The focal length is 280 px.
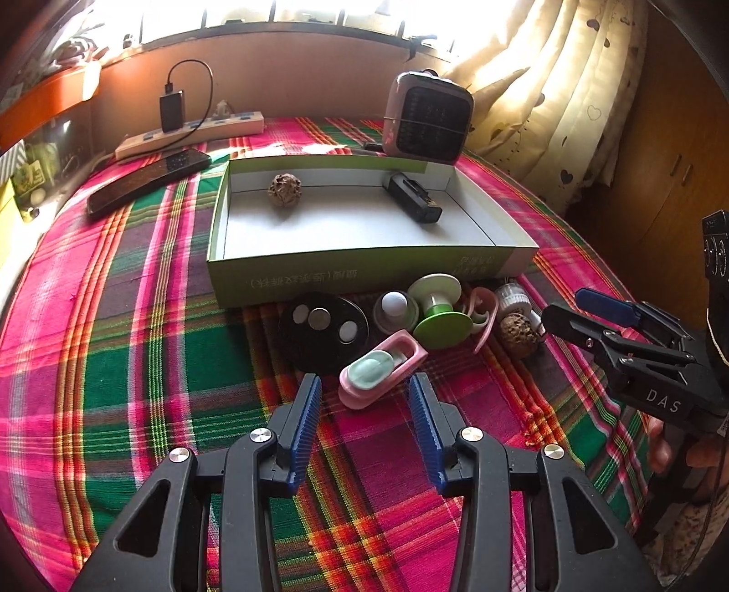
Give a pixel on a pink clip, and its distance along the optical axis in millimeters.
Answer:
(482, 309), 170 millimeters

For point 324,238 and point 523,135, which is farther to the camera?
point 523,135

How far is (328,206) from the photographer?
0.230 m

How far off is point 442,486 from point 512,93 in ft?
2.631

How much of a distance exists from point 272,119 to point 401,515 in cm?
59.7

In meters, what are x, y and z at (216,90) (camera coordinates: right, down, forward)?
(-0.290, -0.428, 0.366)

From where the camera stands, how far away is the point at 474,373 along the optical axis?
0.153 meters

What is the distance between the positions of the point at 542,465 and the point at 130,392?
0.179m

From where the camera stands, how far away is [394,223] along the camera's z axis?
232 millimetres

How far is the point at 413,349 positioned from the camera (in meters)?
0.133

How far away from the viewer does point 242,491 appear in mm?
53

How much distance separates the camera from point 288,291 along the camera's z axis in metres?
0.148

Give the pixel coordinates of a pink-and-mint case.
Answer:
[382, 369]

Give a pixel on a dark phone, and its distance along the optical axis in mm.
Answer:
(151, 180), 211 mm

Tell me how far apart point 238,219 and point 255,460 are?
18.7 centimetres

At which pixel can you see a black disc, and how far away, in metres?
(323, 332), 0.132 metres

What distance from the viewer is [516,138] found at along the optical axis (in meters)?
0.608

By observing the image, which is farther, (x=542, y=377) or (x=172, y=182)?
(x=172, y=182)

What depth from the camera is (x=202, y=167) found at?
0.253m

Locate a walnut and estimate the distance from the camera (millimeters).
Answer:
(284, 189), 199 millimeters

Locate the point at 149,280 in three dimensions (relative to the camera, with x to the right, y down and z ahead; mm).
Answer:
(-146, -19, 150)

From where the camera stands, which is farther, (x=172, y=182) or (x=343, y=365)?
(x=172, y=182)

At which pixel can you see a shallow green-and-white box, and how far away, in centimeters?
(364, 269), 15.5 centimeters
